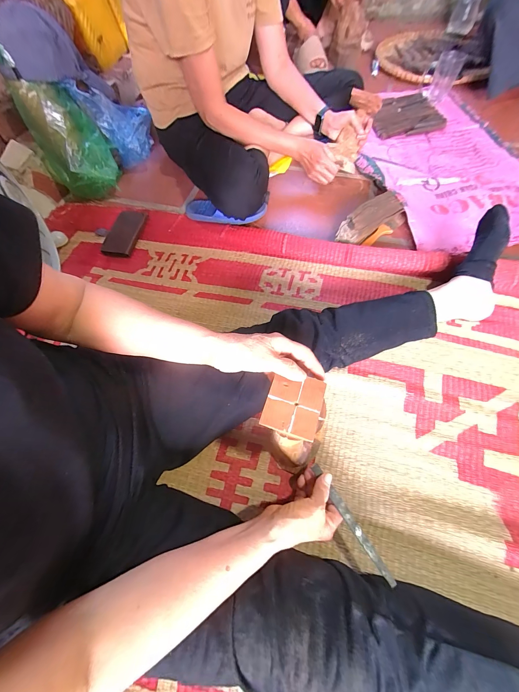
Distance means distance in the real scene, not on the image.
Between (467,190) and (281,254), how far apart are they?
50.8 cm

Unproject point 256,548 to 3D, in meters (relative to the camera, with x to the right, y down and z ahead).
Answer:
(-0.004, 0.236, 0.315)

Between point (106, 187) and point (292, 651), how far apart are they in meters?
1.02

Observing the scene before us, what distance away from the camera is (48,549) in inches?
8.29

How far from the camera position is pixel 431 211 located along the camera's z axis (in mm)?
694

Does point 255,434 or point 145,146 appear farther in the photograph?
point 145,146

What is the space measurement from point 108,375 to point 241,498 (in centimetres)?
28.5

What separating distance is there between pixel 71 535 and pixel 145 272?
57.5 centimetres

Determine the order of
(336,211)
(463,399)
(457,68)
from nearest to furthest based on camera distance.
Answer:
1. (463,399)
2. (336,211)
3. (457,68)

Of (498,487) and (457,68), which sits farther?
(457,68)

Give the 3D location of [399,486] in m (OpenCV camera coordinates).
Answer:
(0.225, 0.226, 0.435)

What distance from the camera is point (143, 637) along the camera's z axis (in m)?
0.25

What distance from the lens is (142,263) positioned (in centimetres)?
68.7

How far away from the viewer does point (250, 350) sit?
33.1cm

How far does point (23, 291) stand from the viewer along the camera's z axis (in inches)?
8.69

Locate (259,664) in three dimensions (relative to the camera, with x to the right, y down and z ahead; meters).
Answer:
(0.000, 0.320, 0.272)

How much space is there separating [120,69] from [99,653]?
139.3 cm

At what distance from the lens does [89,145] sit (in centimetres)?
69.1

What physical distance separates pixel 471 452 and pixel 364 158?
0.80 m

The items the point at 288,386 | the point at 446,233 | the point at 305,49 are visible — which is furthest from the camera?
the point at 305,49

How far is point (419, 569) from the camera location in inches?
15.21

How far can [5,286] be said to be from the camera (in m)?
0.20

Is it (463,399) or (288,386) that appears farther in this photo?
(463,399)
